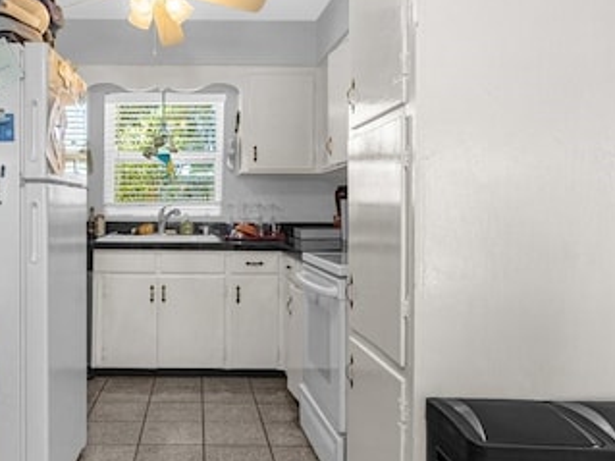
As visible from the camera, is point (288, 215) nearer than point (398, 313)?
No

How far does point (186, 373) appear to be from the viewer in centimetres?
451

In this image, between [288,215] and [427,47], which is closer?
[427,47]

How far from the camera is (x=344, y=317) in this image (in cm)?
266

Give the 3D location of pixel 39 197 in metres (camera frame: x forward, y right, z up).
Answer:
(2.14, -0.94, 0.12)

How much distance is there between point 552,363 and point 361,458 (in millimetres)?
790

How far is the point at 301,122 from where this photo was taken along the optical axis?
4.84m

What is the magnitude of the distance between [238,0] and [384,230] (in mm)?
1756

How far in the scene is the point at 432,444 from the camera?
5.62ft

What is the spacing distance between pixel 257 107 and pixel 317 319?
2.17 metres

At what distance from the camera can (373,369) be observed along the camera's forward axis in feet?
7.15

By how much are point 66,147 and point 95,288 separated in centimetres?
207

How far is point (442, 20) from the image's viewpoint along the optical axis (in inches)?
71.1

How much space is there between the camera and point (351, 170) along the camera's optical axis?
252cm

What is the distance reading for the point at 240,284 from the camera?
178 inches

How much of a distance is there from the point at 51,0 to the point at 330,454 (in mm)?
2204

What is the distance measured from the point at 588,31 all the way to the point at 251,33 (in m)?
3.42

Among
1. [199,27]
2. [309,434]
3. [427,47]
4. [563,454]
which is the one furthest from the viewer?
[199,27]

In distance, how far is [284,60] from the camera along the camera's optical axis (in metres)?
4.97

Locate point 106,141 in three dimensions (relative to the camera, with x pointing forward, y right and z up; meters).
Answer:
(4.99, -1.61, 0.71)

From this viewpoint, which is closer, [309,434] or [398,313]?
[398,313]

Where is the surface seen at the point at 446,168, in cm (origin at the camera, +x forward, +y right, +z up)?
(182, 36, 16)

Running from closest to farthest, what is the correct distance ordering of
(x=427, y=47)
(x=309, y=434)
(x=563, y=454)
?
(x=563, y=454)
(x=427, y=47)
(x=309, y=434)
